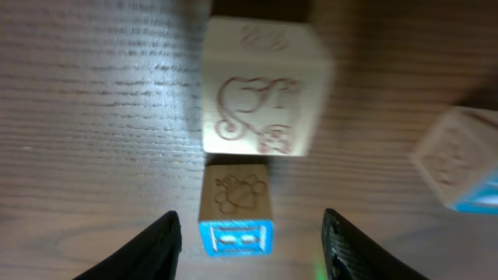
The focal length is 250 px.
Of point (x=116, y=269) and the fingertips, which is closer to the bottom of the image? Point (x=116, y=269).
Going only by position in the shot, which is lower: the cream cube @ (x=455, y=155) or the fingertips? The fingertips.
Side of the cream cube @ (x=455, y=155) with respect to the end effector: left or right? Right.
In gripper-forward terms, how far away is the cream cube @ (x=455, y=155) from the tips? 0.014 meters.
